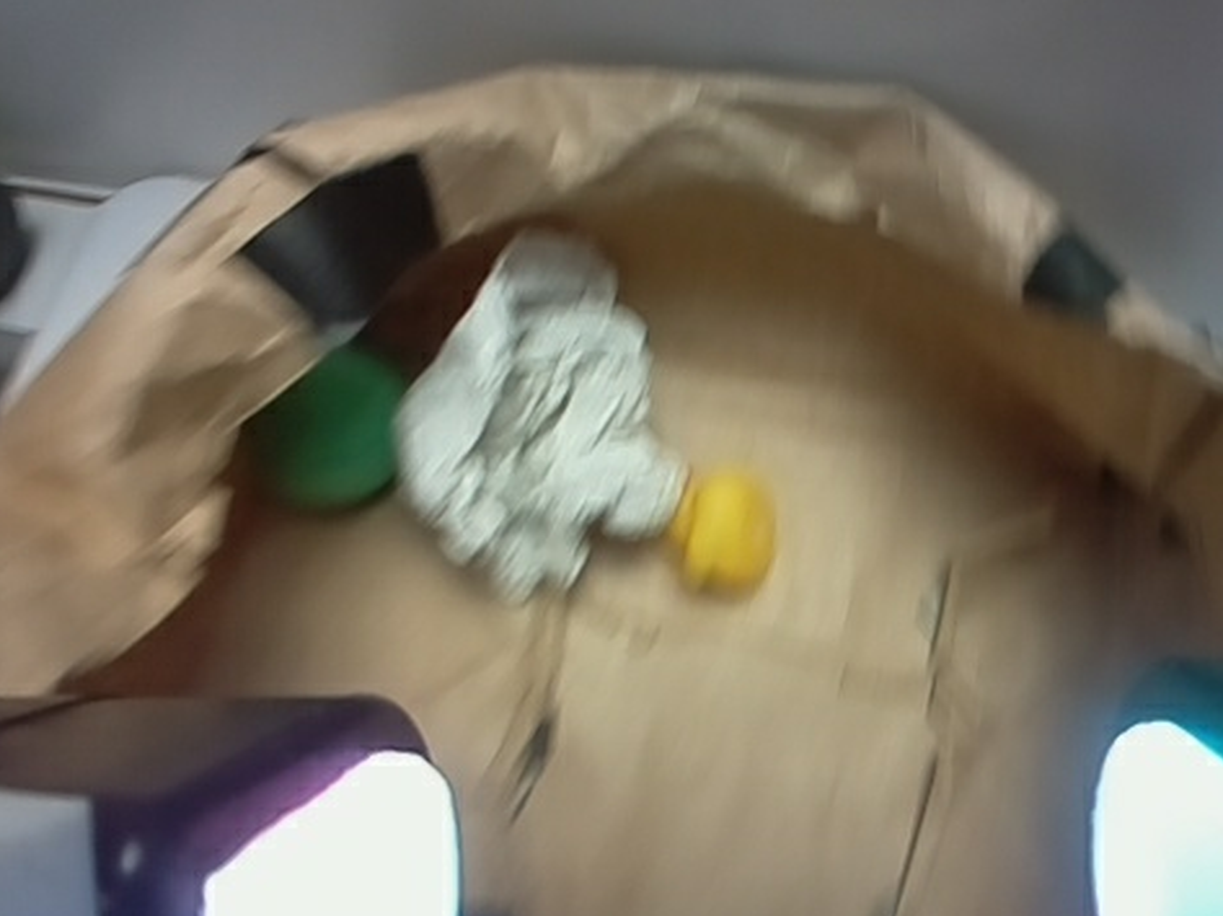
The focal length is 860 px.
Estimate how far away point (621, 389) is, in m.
0.225
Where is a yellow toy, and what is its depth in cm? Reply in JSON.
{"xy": [725, 536], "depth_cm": 22.9}
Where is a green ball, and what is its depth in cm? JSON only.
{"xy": [321, 446], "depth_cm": 21.8}
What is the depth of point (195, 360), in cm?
14.8
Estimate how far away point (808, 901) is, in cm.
21.4
